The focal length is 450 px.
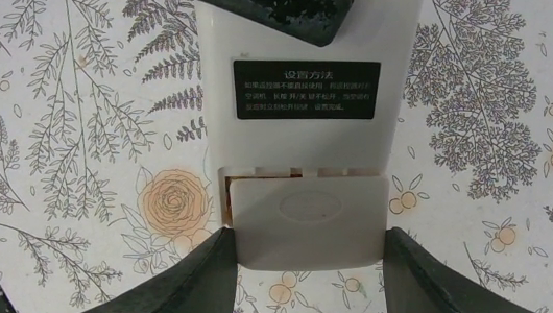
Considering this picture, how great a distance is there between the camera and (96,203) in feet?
0.880

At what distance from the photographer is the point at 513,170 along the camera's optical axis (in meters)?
0.249

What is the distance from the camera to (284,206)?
0.133 meters

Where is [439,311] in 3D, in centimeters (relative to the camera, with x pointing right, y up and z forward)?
(2.9, -2.8, 7.8)

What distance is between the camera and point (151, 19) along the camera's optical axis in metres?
0.271

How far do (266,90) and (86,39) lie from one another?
0.199 meters

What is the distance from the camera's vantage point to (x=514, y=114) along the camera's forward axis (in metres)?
0.251

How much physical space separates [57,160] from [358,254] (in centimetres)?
20.3

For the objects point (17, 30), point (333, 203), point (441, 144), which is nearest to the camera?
point (333, 203)

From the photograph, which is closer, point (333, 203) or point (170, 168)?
point (333, 203)

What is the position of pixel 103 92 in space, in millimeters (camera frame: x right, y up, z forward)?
(-99, 37, 271)

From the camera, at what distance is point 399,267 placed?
11.7 centimetres

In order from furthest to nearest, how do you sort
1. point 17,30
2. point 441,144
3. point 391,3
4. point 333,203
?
point 17,30 → point 441,144 → point 333,203 → point 391,3

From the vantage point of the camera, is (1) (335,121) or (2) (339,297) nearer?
(1) (335,121)

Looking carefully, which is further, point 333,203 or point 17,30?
point 17,30

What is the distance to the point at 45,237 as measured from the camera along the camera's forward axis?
27.0cm

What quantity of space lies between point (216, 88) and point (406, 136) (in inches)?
6.61

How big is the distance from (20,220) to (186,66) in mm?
132

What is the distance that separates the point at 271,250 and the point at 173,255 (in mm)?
140

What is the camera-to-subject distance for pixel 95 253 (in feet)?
0.875

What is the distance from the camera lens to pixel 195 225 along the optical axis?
0.263m

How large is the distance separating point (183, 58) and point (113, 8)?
5.0 cm

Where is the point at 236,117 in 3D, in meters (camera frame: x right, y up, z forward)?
(-0.010, 0.010, 0.118)
